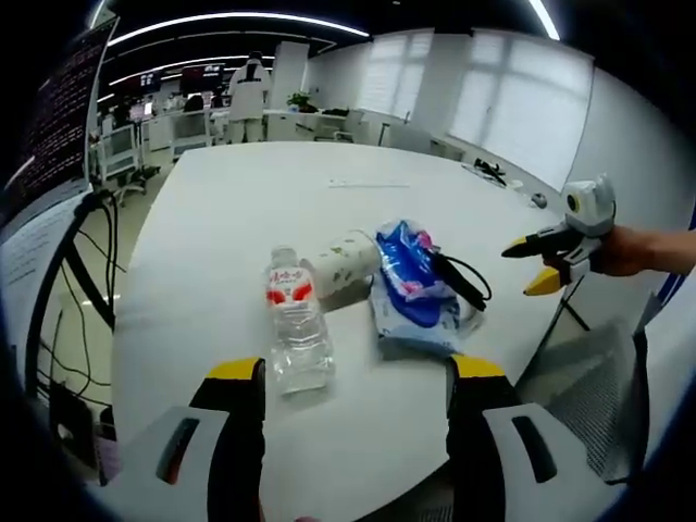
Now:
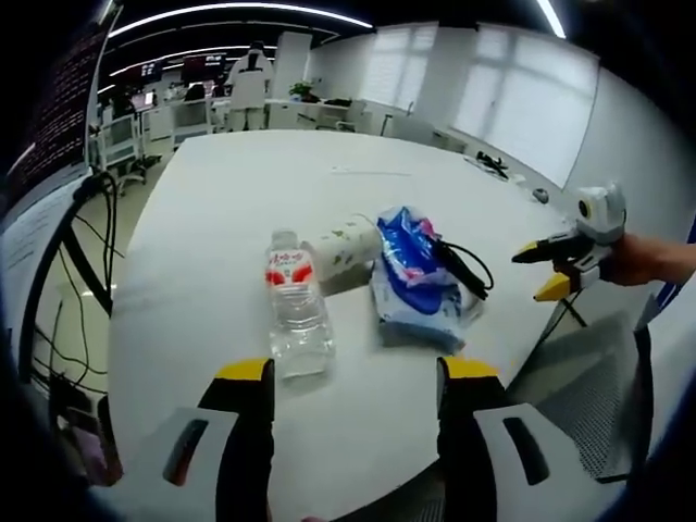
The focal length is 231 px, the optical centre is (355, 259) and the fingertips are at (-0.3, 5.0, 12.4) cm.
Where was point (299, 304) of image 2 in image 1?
[300, 322]
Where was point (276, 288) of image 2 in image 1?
[277, 307]
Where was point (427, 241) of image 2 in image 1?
[426, 255]
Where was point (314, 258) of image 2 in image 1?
[314, 276]
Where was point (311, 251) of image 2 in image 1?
[310, 269]
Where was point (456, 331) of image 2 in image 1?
[455, 343]
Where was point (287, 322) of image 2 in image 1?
[288, 340]
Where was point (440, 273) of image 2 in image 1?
[439, 286]
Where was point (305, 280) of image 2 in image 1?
[305, 298]
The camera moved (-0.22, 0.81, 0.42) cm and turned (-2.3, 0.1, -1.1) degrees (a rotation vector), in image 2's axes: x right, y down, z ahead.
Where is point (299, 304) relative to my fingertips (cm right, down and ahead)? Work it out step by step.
Match in image 1: (300, 322)
Lens distortion: small
Corrected for the turn = (300, 322) rotated by (2.3, -0.1, 1.1) degrees = (299, 311)
Disparity in y = 311 - 304 = 7 px, too small to triangulate
Depth by eye ≈ 18.8 cm
Right of the camera = (x - centre x) * depth / focal length = (299 - 355) * 18.8 / 231 = -4.6 cm
Down from the camera = (y - centre y) * depth / focal length = (304 - 259) * 18.8 / 231 = 3.7 cm
From the fingertips = (right, down, depth) - fingertips = (-4.6, 3.7, 18.8) - (-0.3, 5.0, 12.4) = (-4.3, -1.3, 6.4) cm
If I closed now, would that point be between the fingertips? no
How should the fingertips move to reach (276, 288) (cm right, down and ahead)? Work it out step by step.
Match in image 1: (277, 307)
Lens distortion: small
Corrected for the turn = (277, 307) rotated by (2.3, -0.1, 1.1) degrees = (276, 296)
Disparity in y = 296 - 288 = 8 px, too small to triangulate
Depth by eye ≈ 19.4 cm
Right of the camera ≈ -6.9 cm
Down from the camera ≈ 2.6 cm
From the fingertips = (right, down, depth) - fingertips = (-6.9, 2.6, 19.4) - (-0.3, 5.0, 12.4) = (-6.6, -2.4, 7.0) cm
If I closed now, would that point be between the fingertips? no
